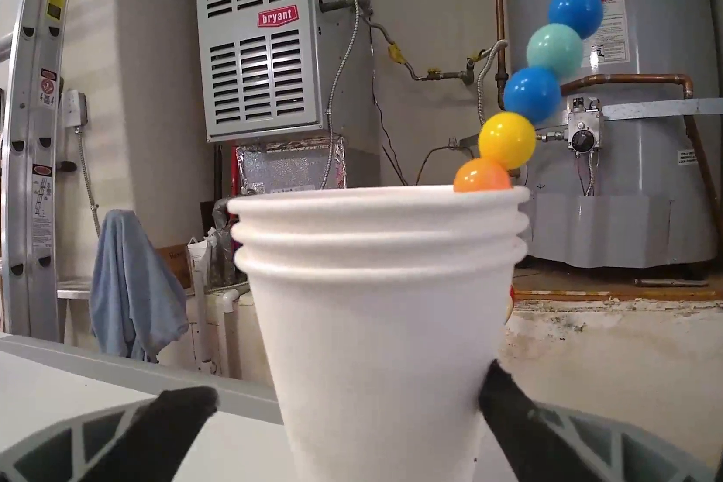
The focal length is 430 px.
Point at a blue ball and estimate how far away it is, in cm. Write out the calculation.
Location: (532, 90)
Edge pixels: (522, 115), (545, 68)
Size in the image = sqrt((545 - 522)**2 + (115 - 68)**2) = 52 px
Actual size ~ 1.6 cm
Distance from the camera = focal length * actual size / size in the image = 430 * 1.6 / 52 = 13.2 cm
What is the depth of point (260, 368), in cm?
129.4
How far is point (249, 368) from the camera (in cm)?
130.5
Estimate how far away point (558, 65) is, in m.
0.124
